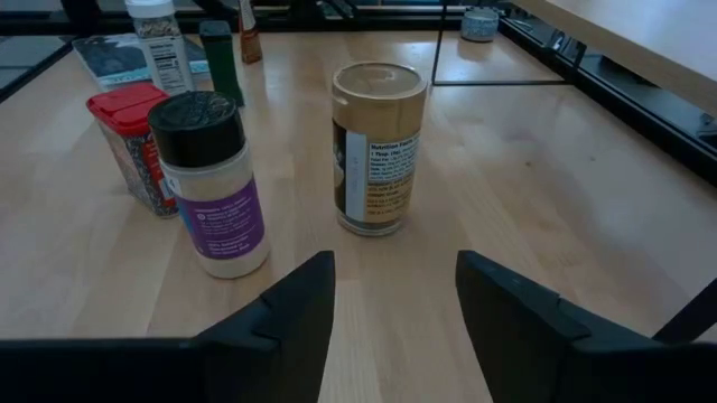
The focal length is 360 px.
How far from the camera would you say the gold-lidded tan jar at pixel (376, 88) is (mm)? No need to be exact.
roughly 224 millimeters
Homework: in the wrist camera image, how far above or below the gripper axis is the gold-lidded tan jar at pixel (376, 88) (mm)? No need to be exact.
up: 42 millimeters
